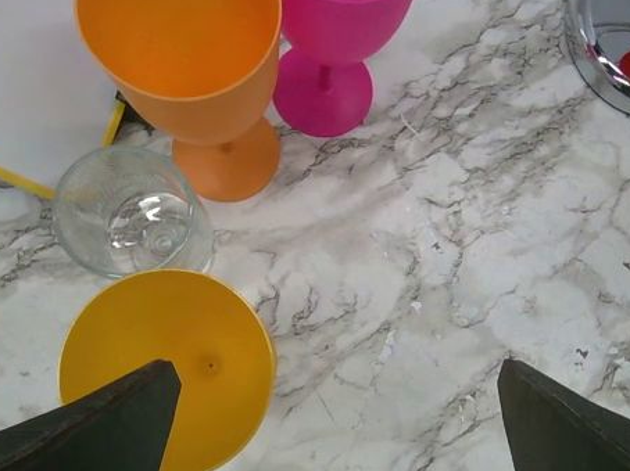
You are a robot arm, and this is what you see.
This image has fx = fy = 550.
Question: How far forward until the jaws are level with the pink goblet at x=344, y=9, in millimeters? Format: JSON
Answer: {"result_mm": 175}

